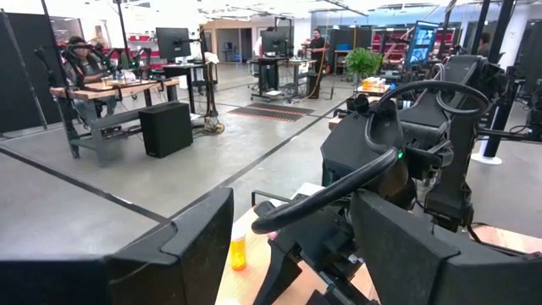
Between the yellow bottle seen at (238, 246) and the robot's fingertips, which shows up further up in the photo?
The robot's fingertips

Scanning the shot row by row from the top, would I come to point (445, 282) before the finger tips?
No

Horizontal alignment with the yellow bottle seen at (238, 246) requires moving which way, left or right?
Left

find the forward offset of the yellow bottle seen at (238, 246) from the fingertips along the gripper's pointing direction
Around 22.0 centimeters

